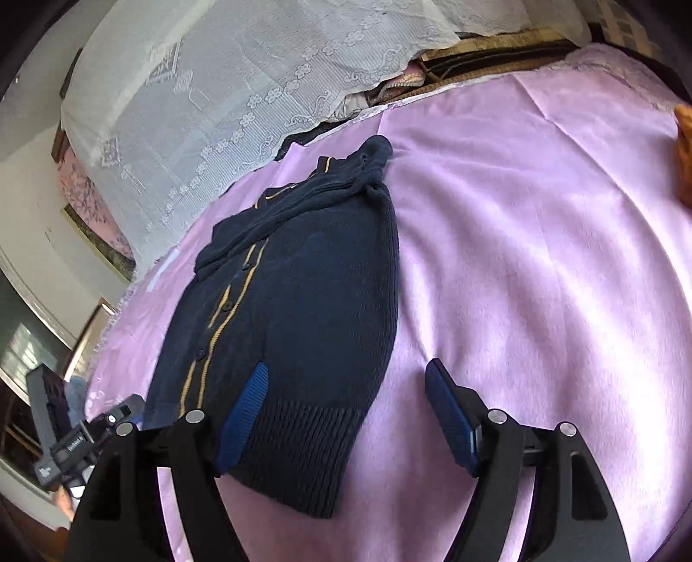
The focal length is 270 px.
### How far does pixel (367, 520) lie from the point of view of this shot? A rough figure will do.
approximately 8 centimetres

### Which lies at the greater depth: pixel (314, 109) or pixel (351, 126)?
pixel (314, 109)

### Which sits in front relative to the camera, pixel (397, 305) or pixel (340, 171)?
pixel (397, 305)

### Looking at this photo, what's the depth of pixel (463, 468)? A rough figure will do.
approximately 8 centimetres

### I want to know how far pixel (330, 370) is from the camera. A rough figure will do.
approximately 13 centimetres

### How far would I have to move to get from pixel (314, 109) to pixel (463, 468) in a straight line? A rough figure will do.
approximately 78 centimetres

